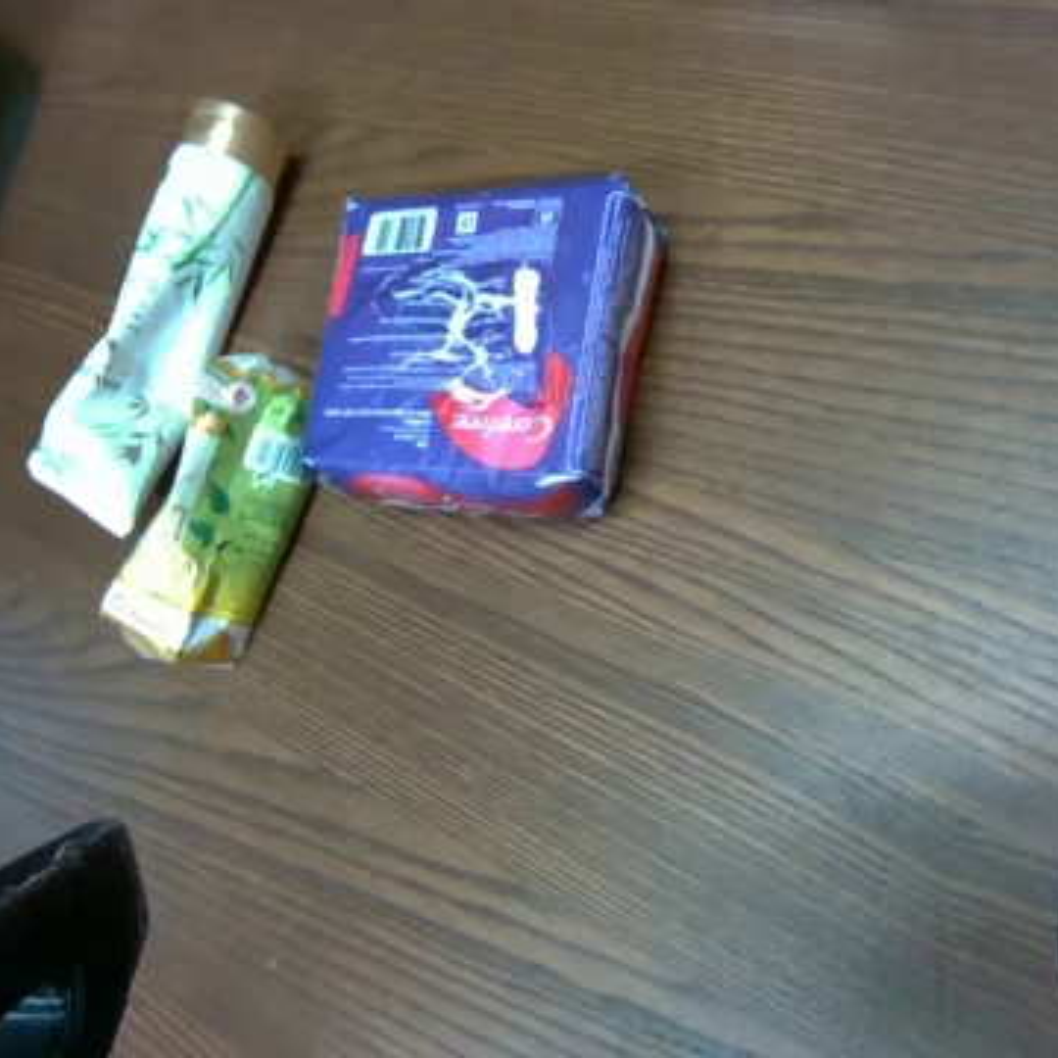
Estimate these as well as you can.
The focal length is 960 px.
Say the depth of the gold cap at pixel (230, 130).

44.6 cm from the camera.

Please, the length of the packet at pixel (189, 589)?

Looks like 13.6 cm.

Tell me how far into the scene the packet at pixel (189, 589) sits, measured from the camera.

Roughly 40.3 cm.

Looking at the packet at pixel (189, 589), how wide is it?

Somewhere near 5.3 cm.

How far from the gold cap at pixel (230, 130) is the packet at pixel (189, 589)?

Roughly 21.7 cm in a straight line.

